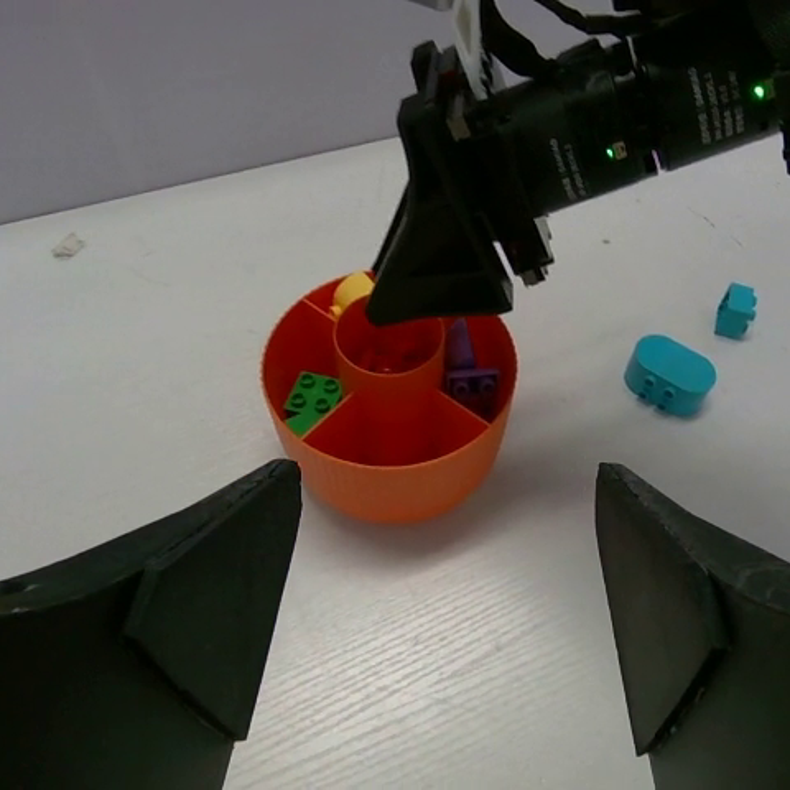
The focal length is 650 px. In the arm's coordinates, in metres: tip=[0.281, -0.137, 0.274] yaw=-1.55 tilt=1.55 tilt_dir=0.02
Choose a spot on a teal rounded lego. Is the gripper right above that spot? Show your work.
Teal rounded lego: pixel (669, 377)
Going straight down, the gripper lands at: (423, 721)
Gap right in the image ≈ 0.166 m
Gap up in the image ≈ 0.224 m
Image right, in the arm's axes = (cos(yaw), sin(yaw)) = (cos(-1.55), sin(-1.55)) = (0.021, -1.000)
Image up, in the arm's axes = (-sin(yaw), cos(yaw)) = (1.000, 0.021)
Move = gap right × image right + gap up × image up = 0.166 × (0.021, -1.000) + 0.224 × (1.000, 0.021) = (0.227, -0.161) m
Goal = tip + move = (0.281, -0.137) + (0.227, -0.161) = (0.508, -0.298) m
Length of the move = √(0.227² + (-0.161)²) = 0.278 m
Lined up (within 0.02 m)? 0.278 ≥ 0.02, so no
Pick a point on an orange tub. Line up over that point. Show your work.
Orange tub: pixel (399, 453)
Going straight down, the gripper lands at: (423, 721)
Gap right in the image ≈ -0.024 m
Gap up in the image ≈ 0.149 m
Image right, in the arm's axes = (cos(yaw), sin(yaw)) = (cos(-1.55), sin(-1.55)) = (0.021, -1.000)
Image up, in the arm's axes = (-sin(yaw), cos(yaw)) = (1.000, 0.021)
Move = gap right × image right + gap up × image up = -0.024 × (0.021, -1.000) + 0.149 × (1.000, 0.021) = (0.148, 0.027) m
Goal = tip + move = (0.281, -0.137) + (0.148, 0.027) = (0.429, -0.110) m
Length of the move = √(0.148² + 0.027²) = 0.150 m
Lined up before moving (within 0.02 m)? 0.150 ≥ 0.02, so no
